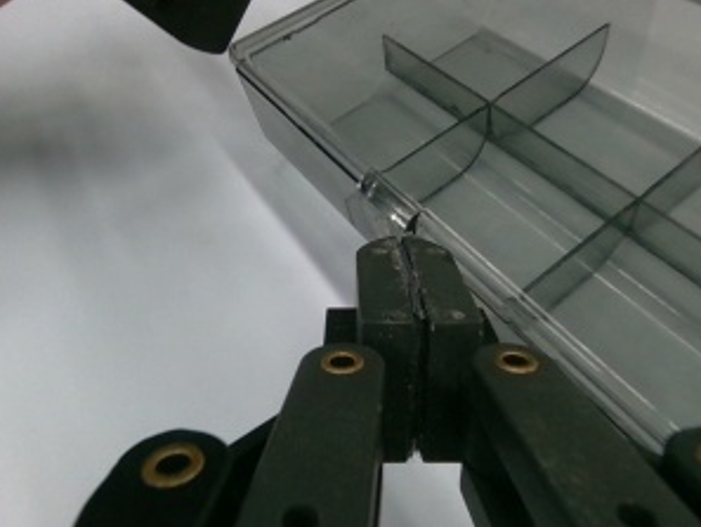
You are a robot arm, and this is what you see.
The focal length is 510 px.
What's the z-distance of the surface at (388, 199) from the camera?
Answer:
12.6 cm from the camera.
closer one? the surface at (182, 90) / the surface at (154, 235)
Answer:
The surface at (154, 235) sits closer.
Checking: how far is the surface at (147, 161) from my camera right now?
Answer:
Close to 22.9 cm.
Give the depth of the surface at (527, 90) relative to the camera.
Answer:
It's 17.9 cm away.
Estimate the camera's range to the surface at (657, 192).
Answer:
Its depth is about 14.5 cm.
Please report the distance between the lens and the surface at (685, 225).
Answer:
It's about 15.8 cm away.
